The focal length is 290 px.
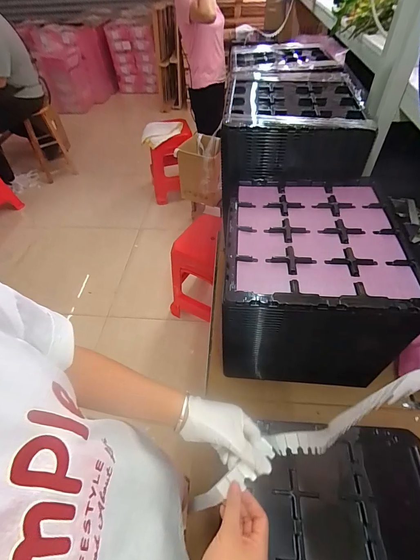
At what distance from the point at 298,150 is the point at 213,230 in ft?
2.43

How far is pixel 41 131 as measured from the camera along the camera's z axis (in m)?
2.31

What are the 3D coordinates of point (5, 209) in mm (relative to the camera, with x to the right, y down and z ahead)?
(-1628, -563, 2319)

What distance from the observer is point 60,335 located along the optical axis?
1.267 ft

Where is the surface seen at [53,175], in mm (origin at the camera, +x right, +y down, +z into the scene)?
(-1300, -868, 2428)

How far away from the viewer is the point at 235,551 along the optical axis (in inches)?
13.40

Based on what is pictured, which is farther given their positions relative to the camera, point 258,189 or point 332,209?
point 258,189

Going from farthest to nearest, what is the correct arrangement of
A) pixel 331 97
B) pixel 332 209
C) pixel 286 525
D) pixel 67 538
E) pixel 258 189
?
pixel 331 97, pixel 258 189, pixel 332 209, pixel 286 525, pixel 67 538

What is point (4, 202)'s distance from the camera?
2179 millimetres

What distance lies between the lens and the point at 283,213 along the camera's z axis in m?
0.61

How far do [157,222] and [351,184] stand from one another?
1763mm

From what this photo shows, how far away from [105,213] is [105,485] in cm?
237.9

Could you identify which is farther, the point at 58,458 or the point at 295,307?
the point at 295,307

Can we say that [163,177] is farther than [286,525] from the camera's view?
Yes

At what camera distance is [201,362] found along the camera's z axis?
152.4 cm

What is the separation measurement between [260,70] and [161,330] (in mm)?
1264

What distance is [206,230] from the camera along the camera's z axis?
139.1cm

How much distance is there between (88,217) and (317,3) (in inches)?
76.95

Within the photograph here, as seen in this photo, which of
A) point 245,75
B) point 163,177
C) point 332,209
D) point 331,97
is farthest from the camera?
point 163,177

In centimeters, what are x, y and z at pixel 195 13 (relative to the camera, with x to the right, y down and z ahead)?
(-7.3, -133.8, 146.5)

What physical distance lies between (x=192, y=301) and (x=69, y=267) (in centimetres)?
149.2

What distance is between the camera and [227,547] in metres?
0.34

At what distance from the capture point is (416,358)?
2.009 feet
